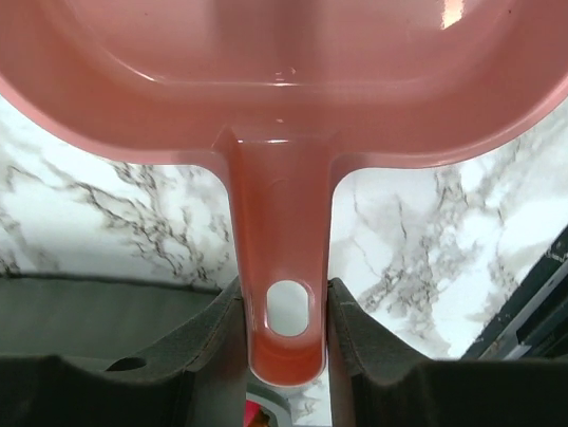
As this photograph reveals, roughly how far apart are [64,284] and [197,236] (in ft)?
0.289

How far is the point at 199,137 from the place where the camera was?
0.355 feet

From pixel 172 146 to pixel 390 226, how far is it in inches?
4.82

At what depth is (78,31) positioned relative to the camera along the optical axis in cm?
12.1

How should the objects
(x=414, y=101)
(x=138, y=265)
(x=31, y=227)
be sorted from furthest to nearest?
(x=138, y=265) > (x=31, y=227) > (x=414, y=101)

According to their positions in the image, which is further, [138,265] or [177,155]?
[138,265]

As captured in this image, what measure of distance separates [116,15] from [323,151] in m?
0.070

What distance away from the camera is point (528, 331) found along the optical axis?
10.71 inches

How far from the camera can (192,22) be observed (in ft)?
0.393

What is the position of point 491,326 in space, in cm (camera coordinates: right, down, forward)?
(14.0, 7.6, 26.7)

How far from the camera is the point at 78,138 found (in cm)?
10.0

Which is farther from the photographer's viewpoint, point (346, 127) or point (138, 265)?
point (138, 265)

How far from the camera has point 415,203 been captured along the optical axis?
183 millimetres

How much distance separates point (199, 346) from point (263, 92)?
0.076 metres

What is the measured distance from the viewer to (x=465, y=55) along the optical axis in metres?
0.117

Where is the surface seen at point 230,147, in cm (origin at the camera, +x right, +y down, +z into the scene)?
(-1.3, -1.7, 10.7)

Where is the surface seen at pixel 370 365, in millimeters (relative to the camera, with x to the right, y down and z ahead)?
(15, 26, 70)

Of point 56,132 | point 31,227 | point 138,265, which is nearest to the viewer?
point 56,132

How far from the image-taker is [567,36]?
0.089 m

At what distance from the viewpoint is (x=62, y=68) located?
0.370 feet

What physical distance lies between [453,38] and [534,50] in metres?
0.024

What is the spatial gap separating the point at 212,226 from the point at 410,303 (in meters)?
0.131
